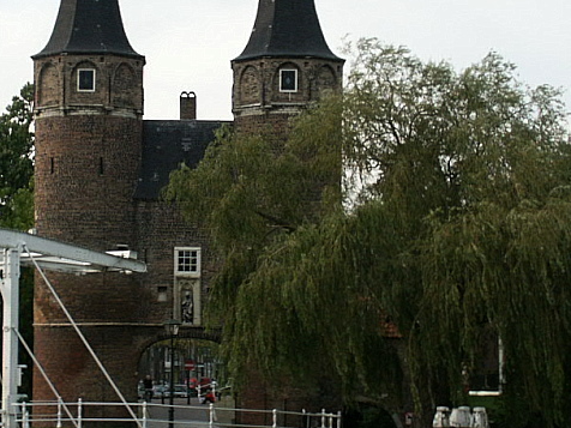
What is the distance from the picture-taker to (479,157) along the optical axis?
2511cm

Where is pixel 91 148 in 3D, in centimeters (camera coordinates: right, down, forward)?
(-447, -152, 3456)

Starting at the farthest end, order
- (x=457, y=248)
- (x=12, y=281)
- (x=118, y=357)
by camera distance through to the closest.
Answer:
(x=118, y=357) → (x=12, y=281) → (x=457, y=248)

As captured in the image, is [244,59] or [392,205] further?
[244,59]

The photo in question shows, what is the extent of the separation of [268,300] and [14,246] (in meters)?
6.56

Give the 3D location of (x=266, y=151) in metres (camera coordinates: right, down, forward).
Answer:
(-0.34, -1.13, 27.27)

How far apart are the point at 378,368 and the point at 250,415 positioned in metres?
9.87

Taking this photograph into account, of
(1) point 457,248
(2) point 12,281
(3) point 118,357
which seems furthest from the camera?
(3) point 118,357

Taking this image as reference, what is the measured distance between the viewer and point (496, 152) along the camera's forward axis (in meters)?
25.0

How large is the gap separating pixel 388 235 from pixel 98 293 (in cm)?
1157

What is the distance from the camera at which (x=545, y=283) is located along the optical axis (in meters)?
23.2

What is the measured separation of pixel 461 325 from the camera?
23.7 meters

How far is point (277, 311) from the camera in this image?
24444 millimetres

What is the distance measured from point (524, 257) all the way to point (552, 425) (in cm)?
271

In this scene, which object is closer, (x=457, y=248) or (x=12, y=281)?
(x=457, y=248)

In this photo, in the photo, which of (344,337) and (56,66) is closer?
(344,337)

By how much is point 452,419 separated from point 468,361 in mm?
1029

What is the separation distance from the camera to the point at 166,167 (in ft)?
116

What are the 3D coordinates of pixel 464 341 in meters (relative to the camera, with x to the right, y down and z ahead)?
(2.76, 1.96, 23.56)

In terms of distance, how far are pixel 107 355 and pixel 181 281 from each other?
7.99ft

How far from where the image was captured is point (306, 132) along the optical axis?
2688cm

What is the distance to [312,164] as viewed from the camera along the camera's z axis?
2683cm

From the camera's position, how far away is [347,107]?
2633 centimetres
